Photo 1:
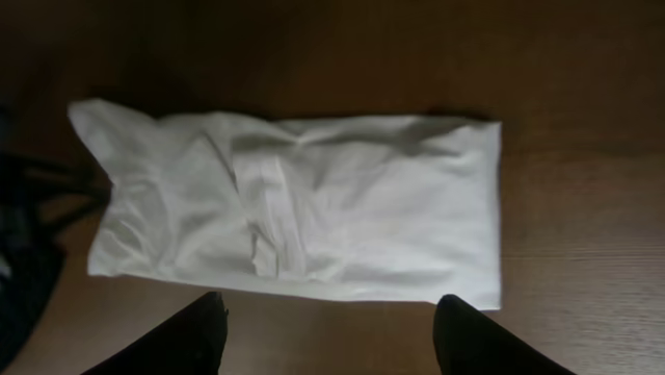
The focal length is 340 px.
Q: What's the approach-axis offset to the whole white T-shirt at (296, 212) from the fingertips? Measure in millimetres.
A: 219mm
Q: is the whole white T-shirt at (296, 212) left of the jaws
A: yes
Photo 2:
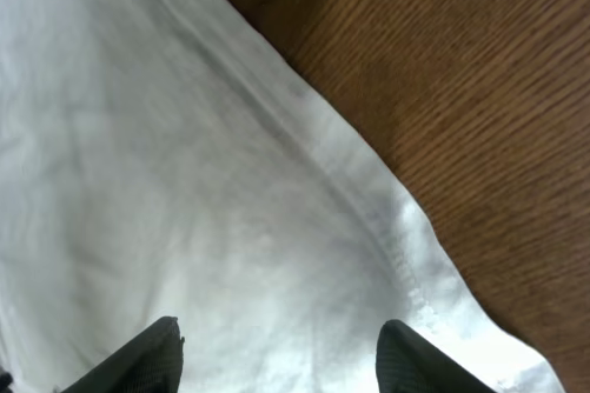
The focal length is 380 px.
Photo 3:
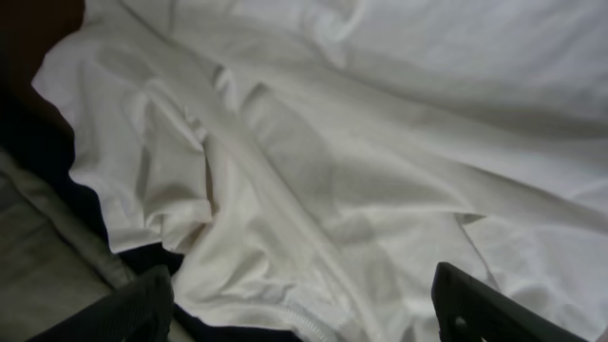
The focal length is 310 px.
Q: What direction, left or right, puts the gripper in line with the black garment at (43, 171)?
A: left
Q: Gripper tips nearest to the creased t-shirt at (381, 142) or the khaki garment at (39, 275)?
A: the creased t-shirt
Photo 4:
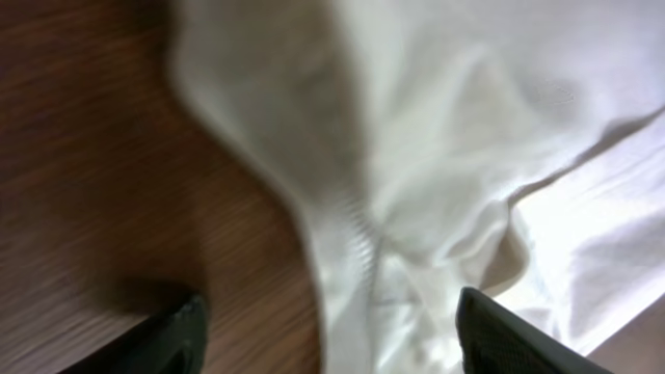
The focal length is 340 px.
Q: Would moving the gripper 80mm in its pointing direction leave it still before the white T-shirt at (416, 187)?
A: no
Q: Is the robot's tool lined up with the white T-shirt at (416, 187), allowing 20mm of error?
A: no
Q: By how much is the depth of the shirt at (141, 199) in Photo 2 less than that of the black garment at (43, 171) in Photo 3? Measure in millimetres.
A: 41mm
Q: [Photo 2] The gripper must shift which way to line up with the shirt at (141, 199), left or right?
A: left
